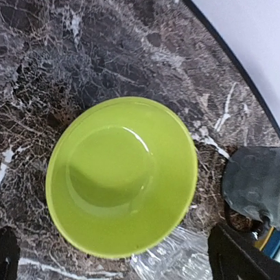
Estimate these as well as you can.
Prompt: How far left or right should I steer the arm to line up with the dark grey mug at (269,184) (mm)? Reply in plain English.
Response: The left/right gap between the gripper fingers and the dark grey mug at (269,184) measures 152mm to the right.

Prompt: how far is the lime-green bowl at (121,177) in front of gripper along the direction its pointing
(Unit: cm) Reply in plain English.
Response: Measured along the approach axis, the fingertips are short of the lime-green bowl at (121,177) by 9.1cm.

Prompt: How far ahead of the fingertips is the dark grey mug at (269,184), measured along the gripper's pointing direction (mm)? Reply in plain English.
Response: Along where the gripper points, the separation between its tips and the dark grey mug at (269,184) is 80mm.

